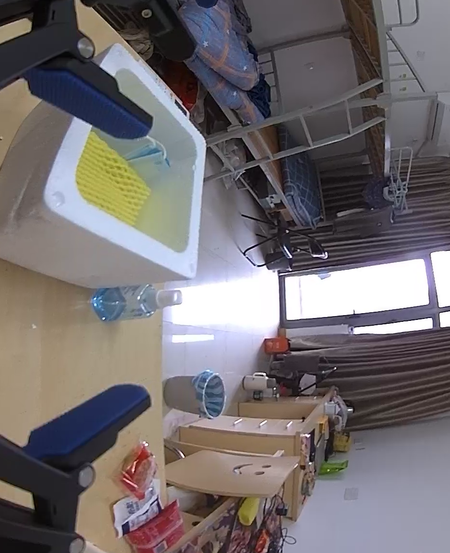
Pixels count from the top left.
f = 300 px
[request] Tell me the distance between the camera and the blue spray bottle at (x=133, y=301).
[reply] about 1.1ft
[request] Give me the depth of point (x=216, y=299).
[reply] about 7.5ft
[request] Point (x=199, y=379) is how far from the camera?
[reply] about 4.9ft
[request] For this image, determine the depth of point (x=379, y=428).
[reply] about 8.9ft
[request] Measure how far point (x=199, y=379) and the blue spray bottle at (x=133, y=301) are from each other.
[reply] about 4.2ft
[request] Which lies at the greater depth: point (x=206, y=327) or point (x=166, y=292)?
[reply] point (x=206, y=327)
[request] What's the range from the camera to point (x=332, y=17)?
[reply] about 5.3ft
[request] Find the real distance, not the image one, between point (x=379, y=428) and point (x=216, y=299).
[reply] about 8.0ft
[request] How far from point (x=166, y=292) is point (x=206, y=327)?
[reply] about 6.0ft
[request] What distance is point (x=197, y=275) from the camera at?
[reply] about 6.8ft
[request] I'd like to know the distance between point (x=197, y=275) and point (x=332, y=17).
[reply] about 8.0ft
